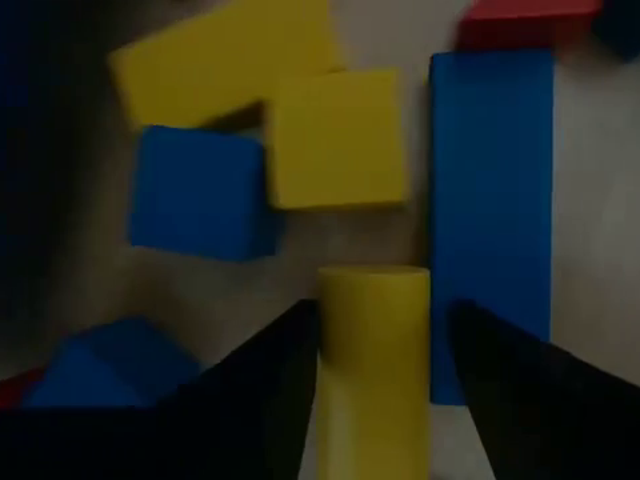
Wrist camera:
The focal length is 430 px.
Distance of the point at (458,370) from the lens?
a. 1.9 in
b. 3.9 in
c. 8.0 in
b
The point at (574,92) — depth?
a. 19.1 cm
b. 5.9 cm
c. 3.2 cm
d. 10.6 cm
d
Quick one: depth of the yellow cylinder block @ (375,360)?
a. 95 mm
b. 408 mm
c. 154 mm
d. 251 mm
a
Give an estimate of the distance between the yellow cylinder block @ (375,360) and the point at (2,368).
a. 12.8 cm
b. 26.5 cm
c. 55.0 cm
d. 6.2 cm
a
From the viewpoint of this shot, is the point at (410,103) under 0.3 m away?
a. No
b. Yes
b
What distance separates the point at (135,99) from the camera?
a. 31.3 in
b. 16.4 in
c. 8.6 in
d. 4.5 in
d
